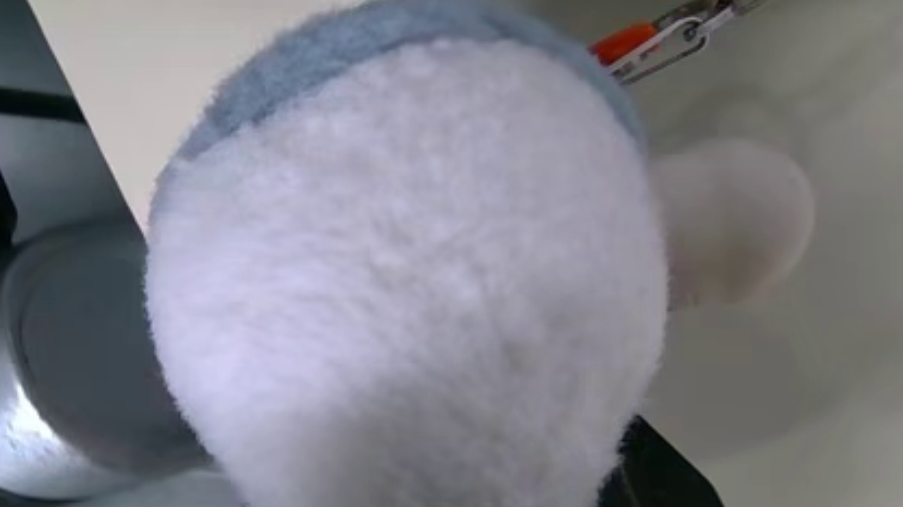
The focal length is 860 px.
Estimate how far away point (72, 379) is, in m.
0.233
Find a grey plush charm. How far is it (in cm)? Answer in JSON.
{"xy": [403, 397], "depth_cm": 5.5}
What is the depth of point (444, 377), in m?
0.055
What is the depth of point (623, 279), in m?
0.057
